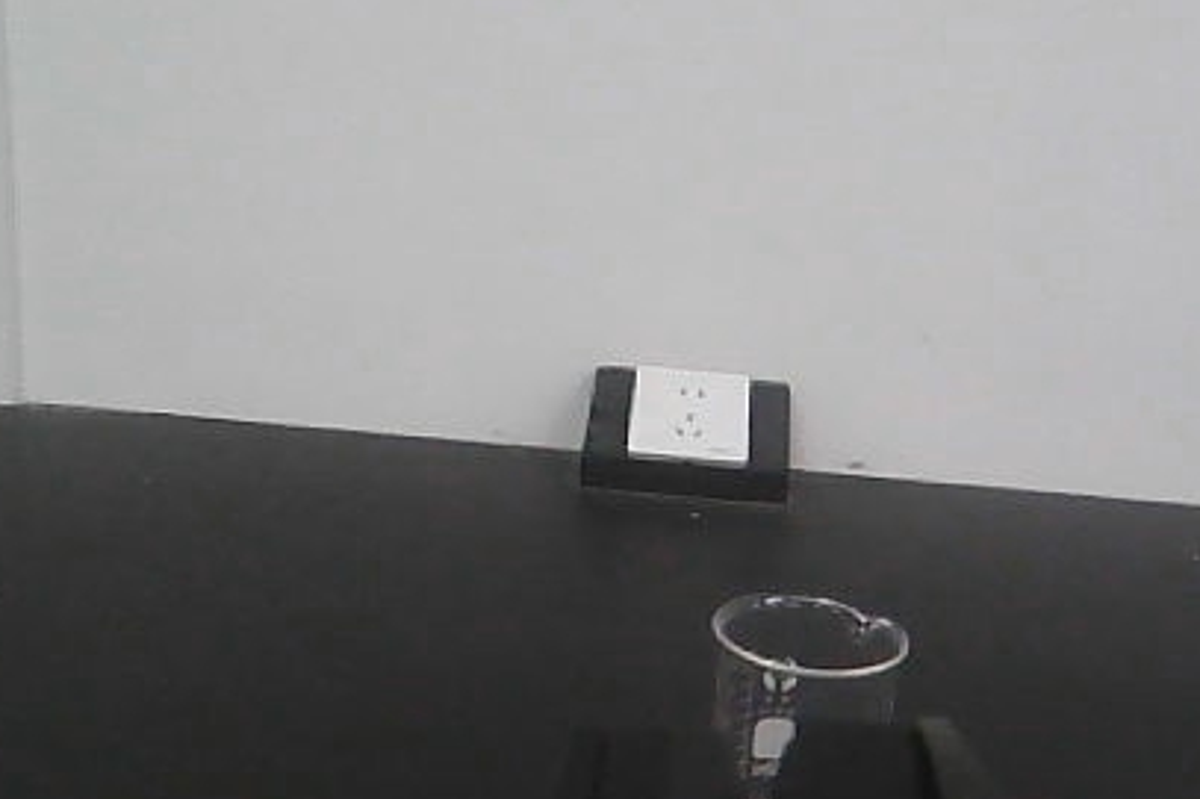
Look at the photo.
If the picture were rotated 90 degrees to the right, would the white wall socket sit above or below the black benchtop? below
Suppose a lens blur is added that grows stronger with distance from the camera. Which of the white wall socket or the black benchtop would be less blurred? the black benchtop
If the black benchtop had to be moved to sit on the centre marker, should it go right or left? right
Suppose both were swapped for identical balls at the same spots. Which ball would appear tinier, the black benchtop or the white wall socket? the white wall socket
